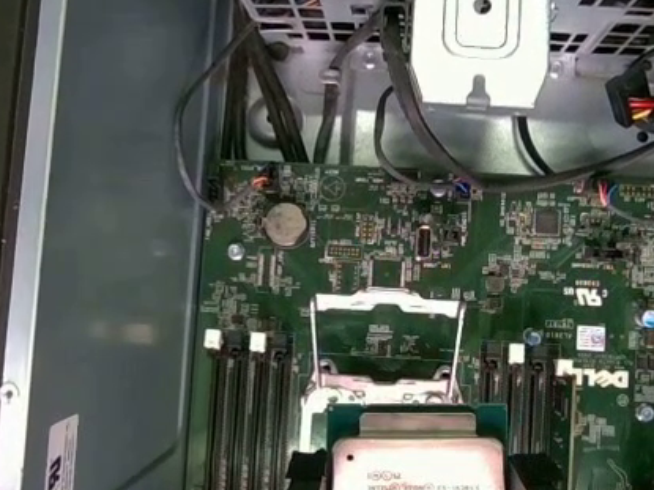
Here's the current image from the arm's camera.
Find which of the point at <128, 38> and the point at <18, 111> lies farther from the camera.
Checking the point at <128, 38> against the point at <18, 111>, the farther from the camera turns out to be the point at <128, 38>.
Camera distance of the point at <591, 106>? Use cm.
The point at <591, 106> is at a depth of 30.0 cm.
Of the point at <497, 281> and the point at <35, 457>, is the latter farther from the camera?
No
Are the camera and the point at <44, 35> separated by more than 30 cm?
No
